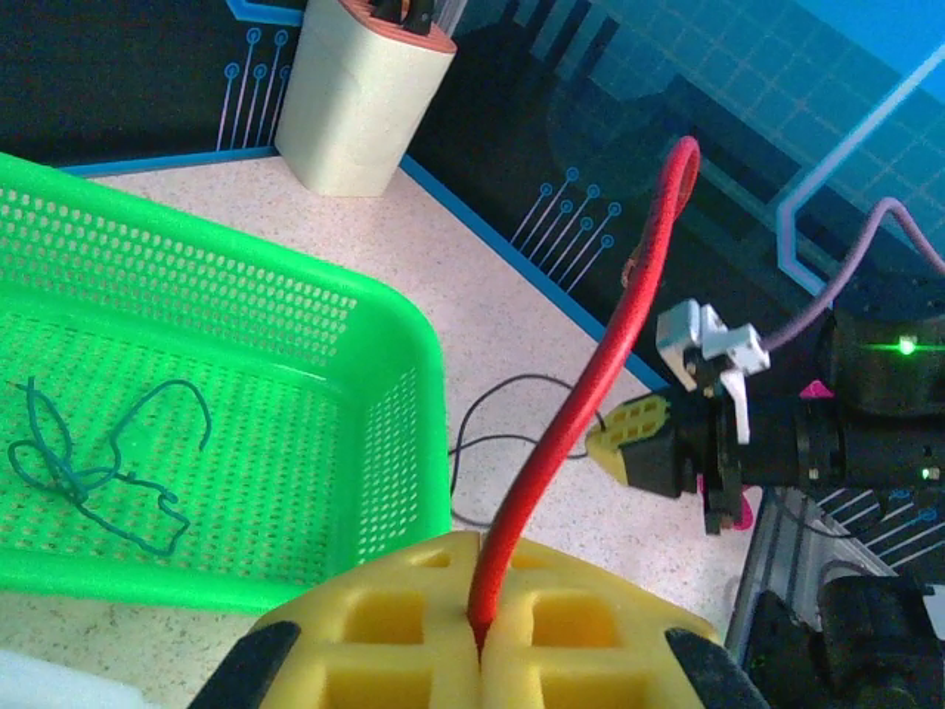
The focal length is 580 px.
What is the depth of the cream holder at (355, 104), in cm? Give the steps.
Physical size ≈ 15.0 cm
Edges: (291, 79), (419, 124)
Size in the image = √((419 - 291)² + (124 - 79)²) = 136 px
Depth = focal length · physical size / size in the image = 580 · 15.0 / 136 = 64.0 cm
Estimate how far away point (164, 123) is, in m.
0.588
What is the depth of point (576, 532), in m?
0.515
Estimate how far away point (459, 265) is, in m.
0.721
